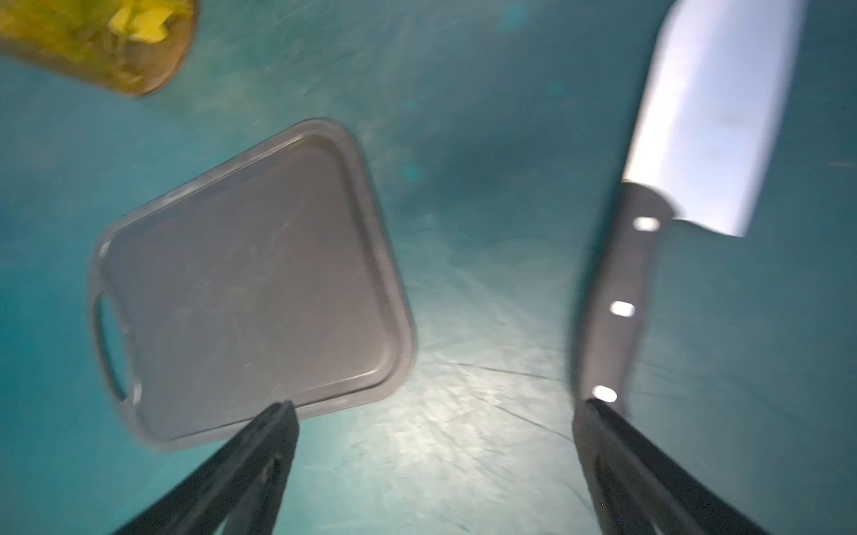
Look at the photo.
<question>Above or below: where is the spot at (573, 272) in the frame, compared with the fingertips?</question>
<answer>Above</answer>
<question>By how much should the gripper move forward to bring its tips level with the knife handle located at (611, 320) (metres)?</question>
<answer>About 0.083 m</answer>
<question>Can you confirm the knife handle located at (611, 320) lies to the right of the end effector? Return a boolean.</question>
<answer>True</answer>
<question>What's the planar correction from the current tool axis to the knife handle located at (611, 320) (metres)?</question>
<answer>Right: 0.108 m, down: 0.022 m</answer>
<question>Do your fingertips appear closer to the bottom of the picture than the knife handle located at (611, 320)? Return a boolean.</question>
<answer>True</answer>
